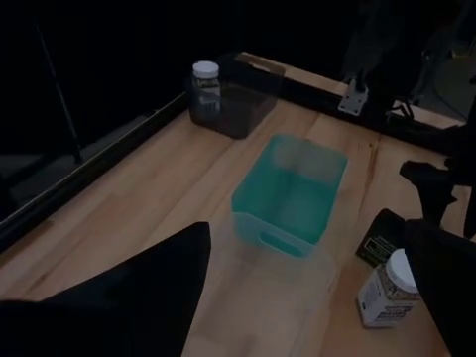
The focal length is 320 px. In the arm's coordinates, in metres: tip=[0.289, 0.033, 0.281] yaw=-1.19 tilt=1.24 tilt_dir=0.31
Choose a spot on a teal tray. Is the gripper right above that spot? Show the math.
Teal tray: pixel (293, 193)
Where the gripper would land: below the picture
Gap right in the picture ≈ 0.062 m
Gap up in the picture ≈ 0.329 m
Picture right, in the arm's axes = (cos(yaw), sin(yaw)) = (cos(-1.19), sin(-1.19)) = (0.372, -0.928)
Picture up, in the arm's axes = (-sin(yaw), cos(yaw)) = (0.928, 0.372)
Move = gap right × picture right + gap up × picture up = 0.062 × (0.372, -0.928) + 0.329 × (0.928, 0.372) = (0.328, 0.065) m
Goal = tip + move = (0.289, 0.033) + (0.328, 0.065) = (0.617, 0.098) m
Distance to move = √(0.328² + 0.065²) = 0.334 m
Lined up (within 0.02 m)? 0.334 ≥ 0.02, so no
